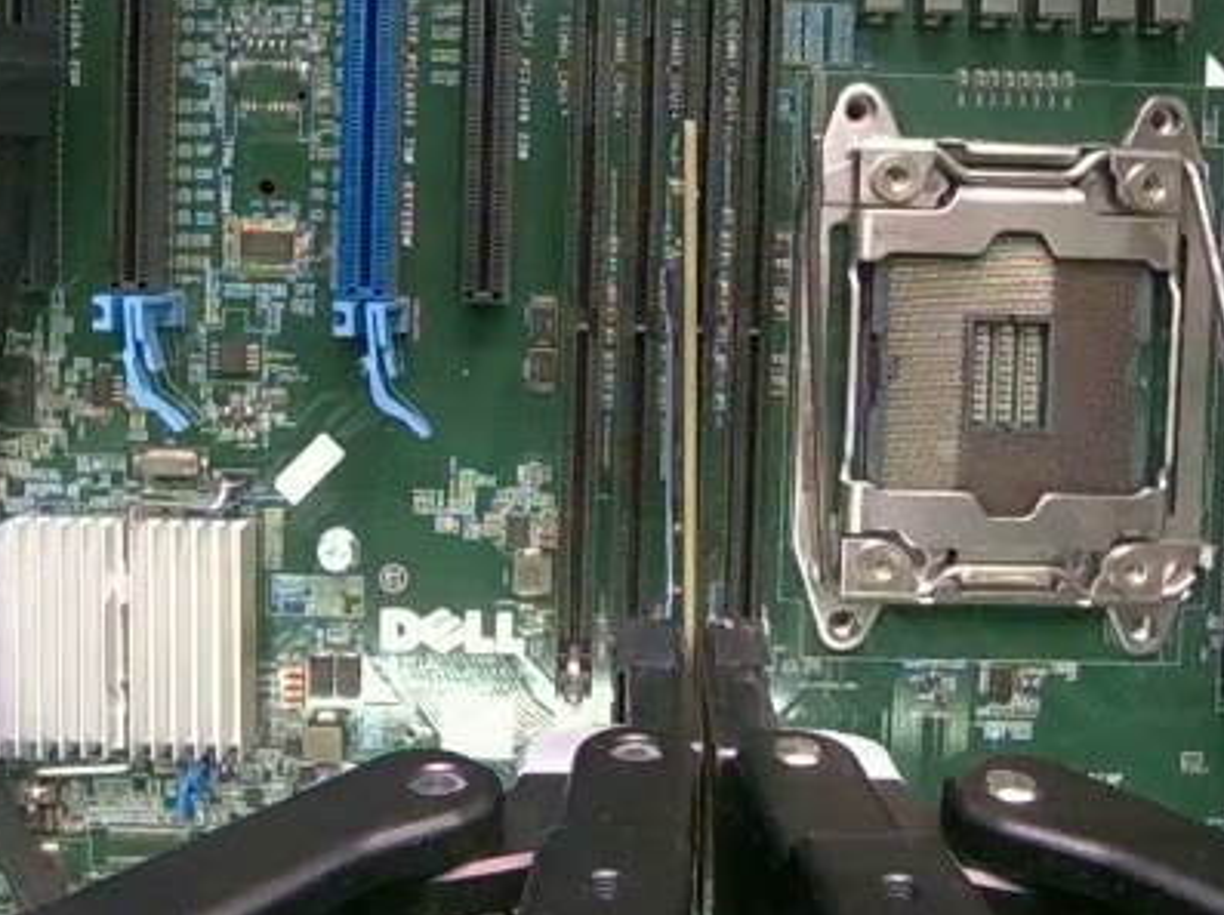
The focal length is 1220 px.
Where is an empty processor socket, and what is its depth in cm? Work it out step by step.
Pixel: (1009, 358)
Edge pixels: (997, 603), (1009, 147)
Span in pixels = √((1009 − 997)² + (603 − 147)²) = 456 px
Actual span ≈ 8.2 cm
Distance from the camera = focal length × actual span ÷ span in pixels = 1220 × 8.2 ÷ 456 = 21.9 cm
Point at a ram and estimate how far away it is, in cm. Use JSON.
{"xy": [685, 380], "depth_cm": 21.3}
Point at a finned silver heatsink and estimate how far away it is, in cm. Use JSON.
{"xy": [124, 630], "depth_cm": 21.3}
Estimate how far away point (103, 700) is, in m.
0.212
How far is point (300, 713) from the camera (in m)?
0.222
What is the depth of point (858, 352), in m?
0.218
